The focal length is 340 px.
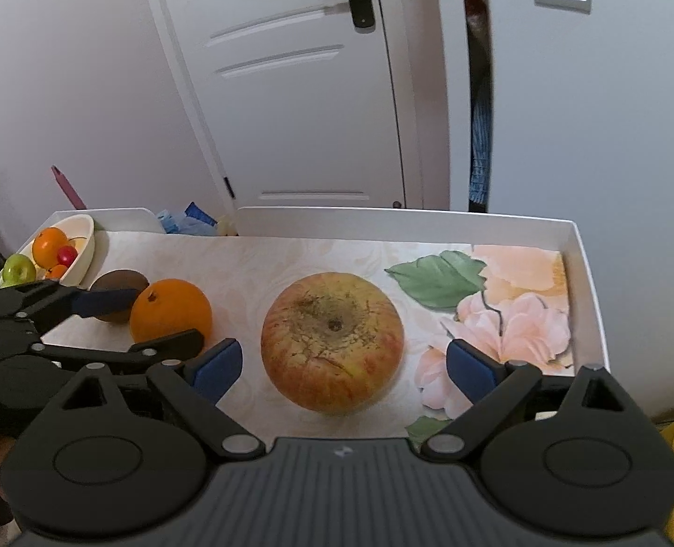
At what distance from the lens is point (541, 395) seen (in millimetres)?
78

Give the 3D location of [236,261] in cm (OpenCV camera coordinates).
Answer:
(-8.7, -1.0, 29.4)

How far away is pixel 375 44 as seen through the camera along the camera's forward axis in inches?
34.37

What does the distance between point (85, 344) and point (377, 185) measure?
3.767ft

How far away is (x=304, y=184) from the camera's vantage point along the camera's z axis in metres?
1.363

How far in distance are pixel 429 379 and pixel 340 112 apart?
3.537 ft

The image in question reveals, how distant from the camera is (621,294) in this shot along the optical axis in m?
0.318

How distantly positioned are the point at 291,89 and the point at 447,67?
0.996m

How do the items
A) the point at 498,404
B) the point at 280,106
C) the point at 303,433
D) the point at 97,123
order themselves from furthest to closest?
the point at 280,106, the point at 97,123, the point at 303,433, the point at 498,404

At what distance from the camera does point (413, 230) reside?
24.8cm

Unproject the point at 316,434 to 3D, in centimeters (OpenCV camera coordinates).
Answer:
(-1.2, 8.9, 17.7)

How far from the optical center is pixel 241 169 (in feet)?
4.546

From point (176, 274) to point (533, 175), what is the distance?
331mm

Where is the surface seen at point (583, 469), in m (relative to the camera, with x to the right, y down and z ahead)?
(0.042, 0.035, 0.042)

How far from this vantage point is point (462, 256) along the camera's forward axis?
0.783ft

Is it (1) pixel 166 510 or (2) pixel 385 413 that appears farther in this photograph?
(2) pixel 385 413

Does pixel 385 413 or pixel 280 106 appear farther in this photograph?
pixel 280 106

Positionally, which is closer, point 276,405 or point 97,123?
point 276,405

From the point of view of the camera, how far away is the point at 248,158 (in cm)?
133.3

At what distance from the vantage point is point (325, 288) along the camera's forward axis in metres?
0.169

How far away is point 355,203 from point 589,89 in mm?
1183

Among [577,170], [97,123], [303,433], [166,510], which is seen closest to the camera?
[166,510]

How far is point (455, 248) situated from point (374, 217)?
2.49 inches
